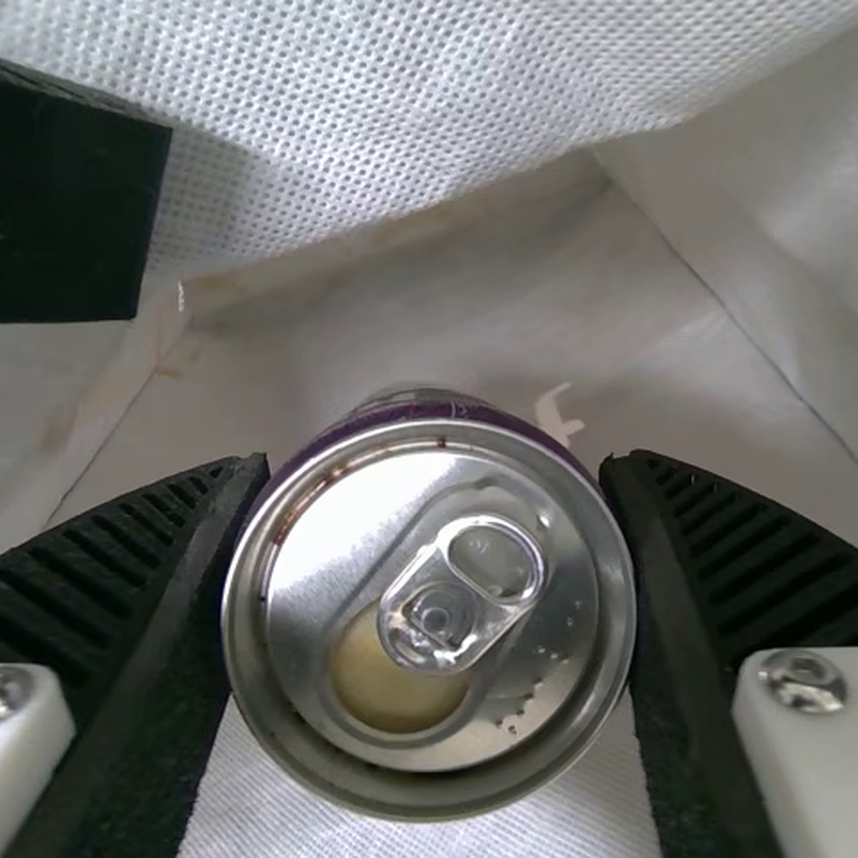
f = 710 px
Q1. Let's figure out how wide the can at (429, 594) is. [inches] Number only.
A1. 2.2

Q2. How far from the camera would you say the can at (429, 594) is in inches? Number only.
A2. 3.6

